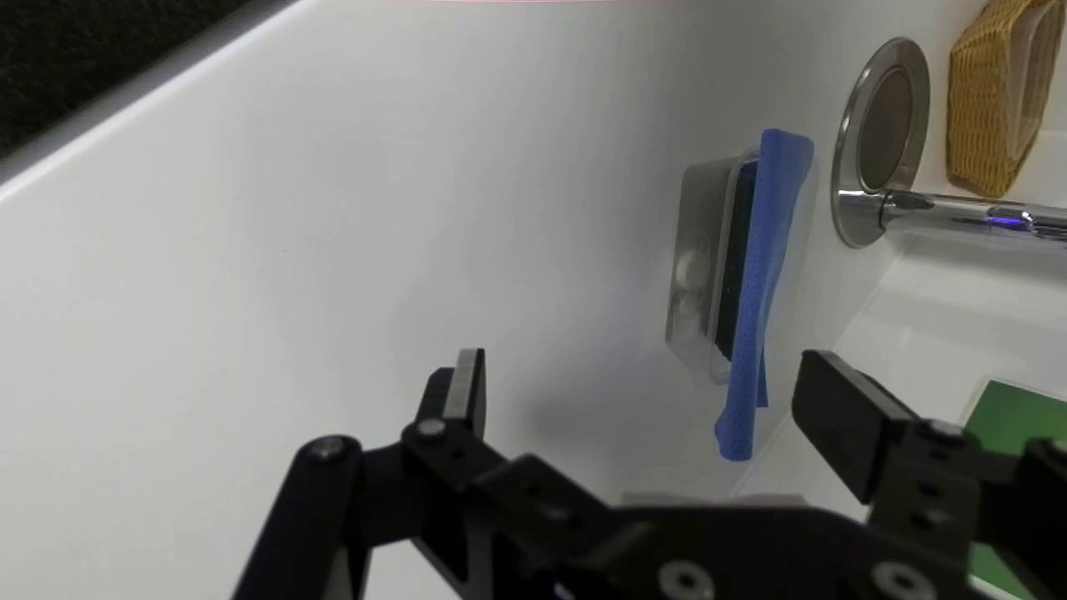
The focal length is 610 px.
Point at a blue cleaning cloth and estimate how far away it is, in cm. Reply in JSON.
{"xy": [787, 148], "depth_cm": 36.9}
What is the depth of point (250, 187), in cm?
25.4
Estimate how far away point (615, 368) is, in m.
0.44
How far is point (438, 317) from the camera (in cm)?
33.1
